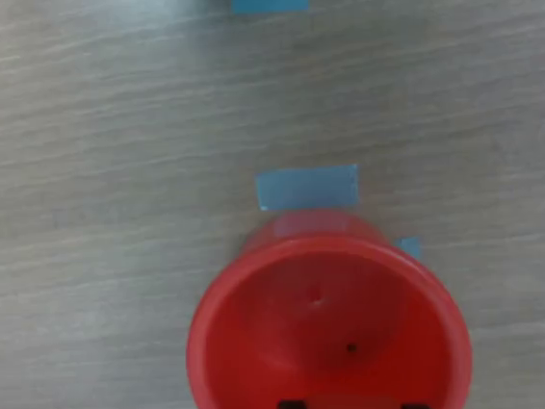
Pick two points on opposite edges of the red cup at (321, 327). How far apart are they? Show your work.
True span ≈ 8.9 cm
Opposite edges: (187, 350), (455, 305)
Span in pixels = √((455 − 187)² + (350 − 305)²) = 272 px
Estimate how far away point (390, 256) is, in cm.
18.5
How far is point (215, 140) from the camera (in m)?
0.258
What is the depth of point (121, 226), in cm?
27.3
